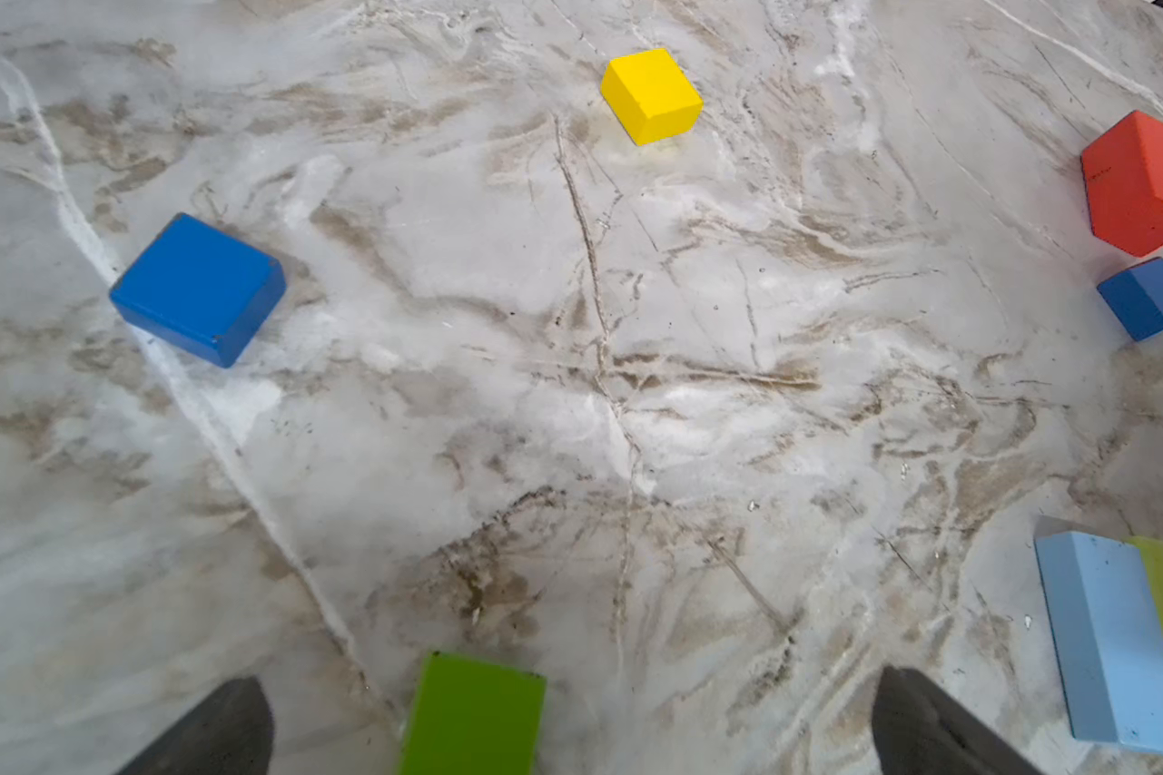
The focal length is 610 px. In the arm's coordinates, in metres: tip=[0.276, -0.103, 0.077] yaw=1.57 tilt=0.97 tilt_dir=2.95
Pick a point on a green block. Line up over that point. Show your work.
Green block: pixel (475, 711)
Going straight down, the gripper lands at: (505, 718)
Gap right in the image ≈ -0.007 m
Gap up in the image ≈ 0.002 m
Image right, in the arm's axes = (cos(yaw), sin(yaw)) = (cos(1.57), sin(1.57)) = (0.001, 1.000)
Image up, in the arm's axes = (-sin(yaw), cos(yaw)) = (-1.000, 0.001)
Move = gap right · image right + gap up · image up = -0.007 · (0.001, 1.000) + 0.002 · (-1.000, 0.001) = (-0.002, -0.007) m
Target = tip + move = (0.276, -0.103) + (-0.002, -0.007) = (0.274, -0.110) m
Length of the move = √((-0.002)² + (-0.007)²) = 0.007 m
Already lined up (within 0.02 m)? 0.007 < 0.02, so yes
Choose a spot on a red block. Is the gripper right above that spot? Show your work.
Red block: pixel (1147, 208)
Going straight down, the gripper lands at: (505, 718)
Gap right in the image ≈ 0.295 m
Gap up in the image ≈ 0.197 m
Image right, in the arm's axes = (cos(yaw), sin(yaw)) = (cos(1.57), sin(1.57)) = (0.001, 1.000)
Image up, in the arm's axes = (-sin(yaw), cos(yaw)) = (-1.000, 0.001)
Move = gap right · image right + gap up · image up = 0.295 · (0.001, 1.000) + 0.197 · (-1.000, 0.001) = (-0.197, 0.295) m
Target = tip + move = (0.276, -0.103) + (-0.197, 0.295) = (0.079, 0.192) m
Length of the move = √((-0.197)² + 0.295²) = 0.355 m
Lined up (within 0.02 m)? 0.355 ≥ 0.02, so no
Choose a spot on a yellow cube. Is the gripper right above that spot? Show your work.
Yellow cube: pixel (645, 86)
Going straight down, the gripper lands at: (505, 718)
Gap right in the image ≈ 0.045 m
Gap up in the image ≈ 0.207 m
Image right, in the arm's axes = (cos(yaw), sin(yaw)) = (cos(1.57), sin(1.57)) = (0.001, 1.000)
Image up, in the arm's axes = (-sin(yaw), cos(yaw)) = (-1.000, 0.001)
Move = gap right · image right + gap up · image up = 0.045 · (0.001, 1.000) + 0.207 · (-1.000, 0.001) = (-0.207, 0.045) m
Target = tip + move = (0.276, -0.103) + (-0.207, 0.045) = (0.069, -0.058) m
Length of the move = √((-0.207)² + 0.045²) = 0.212 m
Lined up (within 0.02 m)? 0.212 ≥ 0.02, so no
